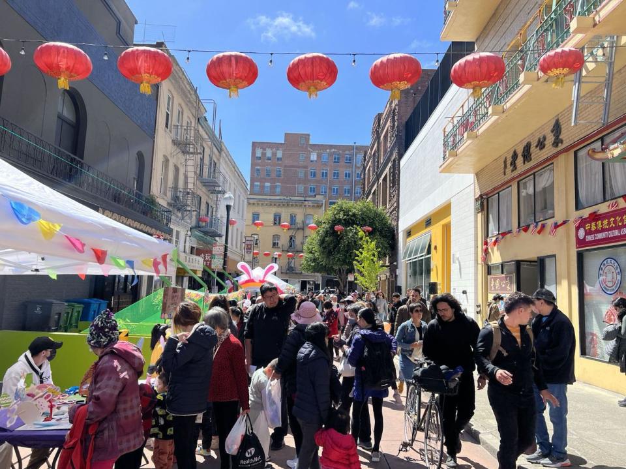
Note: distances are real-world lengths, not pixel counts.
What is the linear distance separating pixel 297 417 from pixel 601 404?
6.38 metres

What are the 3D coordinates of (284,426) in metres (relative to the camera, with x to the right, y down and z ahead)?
(-0.35, 2.39, 5.66)

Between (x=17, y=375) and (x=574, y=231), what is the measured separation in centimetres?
1053

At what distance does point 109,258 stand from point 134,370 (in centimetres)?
257

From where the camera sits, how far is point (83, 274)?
22.7 feet

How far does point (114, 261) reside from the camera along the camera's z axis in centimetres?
583

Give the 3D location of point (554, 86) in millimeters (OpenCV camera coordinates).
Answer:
(4366, -2675, 8242)

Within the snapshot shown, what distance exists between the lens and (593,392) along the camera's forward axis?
29.2ft

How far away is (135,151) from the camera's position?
65.9 ft

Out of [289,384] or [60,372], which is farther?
[60,372]

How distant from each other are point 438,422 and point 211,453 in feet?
8.88

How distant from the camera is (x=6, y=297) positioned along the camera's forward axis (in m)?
12.1

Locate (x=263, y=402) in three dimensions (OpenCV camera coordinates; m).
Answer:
(-0.55, 1.88, 5.09)

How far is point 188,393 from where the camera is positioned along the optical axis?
13.6 ft

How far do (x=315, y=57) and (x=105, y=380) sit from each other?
17.2ft

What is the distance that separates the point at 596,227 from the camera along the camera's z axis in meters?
9.34

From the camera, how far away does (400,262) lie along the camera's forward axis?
3122cm

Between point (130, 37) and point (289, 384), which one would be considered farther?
point (130, 37)

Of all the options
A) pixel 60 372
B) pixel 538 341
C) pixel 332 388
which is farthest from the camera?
pixel 60 372

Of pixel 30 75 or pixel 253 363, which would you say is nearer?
pixel 253 363

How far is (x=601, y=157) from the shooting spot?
7062 millimetres

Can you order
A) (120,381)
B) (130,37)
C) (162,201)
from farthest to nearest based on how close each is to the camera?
1. (162,201)
2. (130,37)
3. (120,381)

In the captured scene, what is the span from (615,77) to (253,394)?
8965 mm
